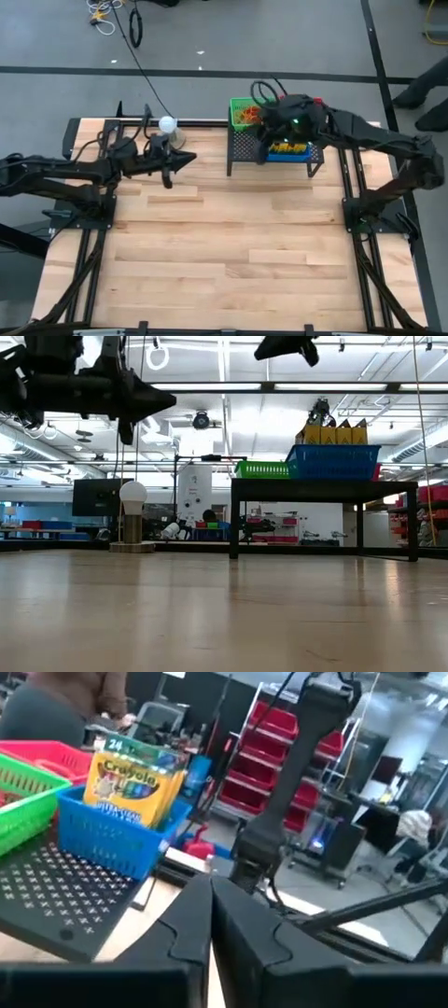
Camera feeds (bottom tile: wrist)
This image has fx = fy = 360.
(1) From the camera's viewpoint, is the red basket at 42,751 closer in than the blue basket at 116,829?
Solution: No.
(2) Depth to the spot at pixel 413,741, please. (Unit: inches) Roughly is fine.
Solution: Approximately 171 in.
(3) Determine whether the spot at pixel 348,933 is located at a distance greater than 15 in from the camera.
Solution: Yes.
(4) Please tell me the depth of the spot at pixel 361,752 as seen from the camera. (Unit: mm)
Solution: Approximately 4153 mm.
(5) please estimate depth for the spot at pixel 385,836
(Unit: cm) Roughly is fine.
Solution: Approximately 399 cm.
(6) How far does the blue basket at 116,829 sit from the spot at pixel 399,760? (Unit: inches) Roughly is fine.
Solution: Approximately 159 in.
